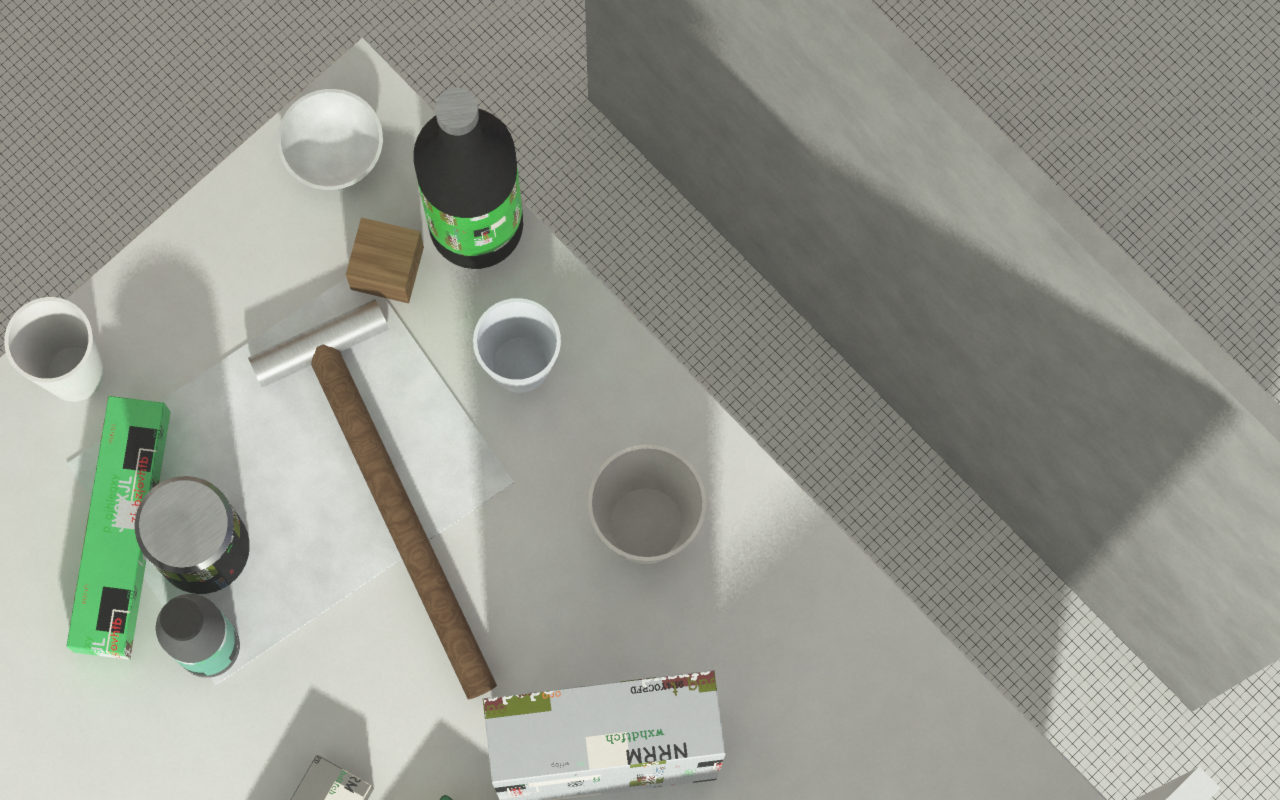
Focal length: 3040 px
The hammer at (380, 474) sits 2.36 m from the camera.
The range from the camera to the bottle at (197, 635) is 2.23 m.
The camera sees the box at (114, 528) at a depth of 2.34 m.
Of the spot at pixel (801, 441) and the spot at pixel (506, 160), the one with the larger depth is the spot at pixel (801, 441).
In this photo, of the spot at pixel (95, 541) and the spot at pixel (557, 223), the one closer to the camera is the spot at pixel (95, 541).
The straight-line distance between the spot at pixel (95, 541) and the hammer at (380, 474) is 0.22 m.
